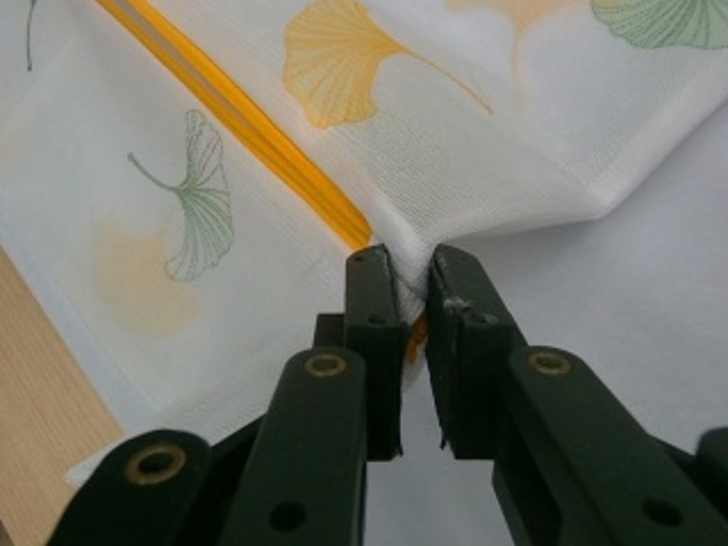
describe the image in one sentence A black robot gripper is pinching a white fabric item with a leaf print and a zipper, lying over a white surface with some light wood visible at the left.
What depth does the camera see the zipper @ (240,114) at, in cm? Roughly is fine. 17
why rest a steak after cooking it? so it keeps more of its juices
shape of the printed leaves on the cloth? fan-shaped, like ginkgo leaves
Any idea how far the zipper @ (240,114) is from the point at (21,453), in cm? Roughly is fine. 16
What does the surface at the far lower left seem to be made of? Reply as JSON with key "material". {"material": "wood"}
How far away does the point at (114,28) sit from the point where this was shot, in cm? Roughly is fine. 20
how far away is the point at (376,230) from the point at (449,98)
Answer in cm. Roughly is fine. 6
